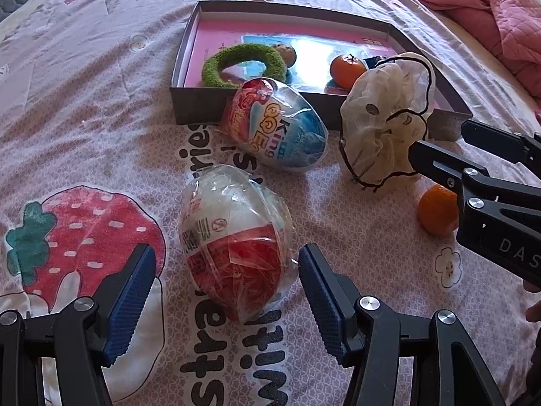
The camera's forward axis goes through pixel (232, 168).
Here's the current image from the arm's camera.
pos of the cream drawstring pouch relative to cam, x right, y up, z backward, in mm 110, 36, -169
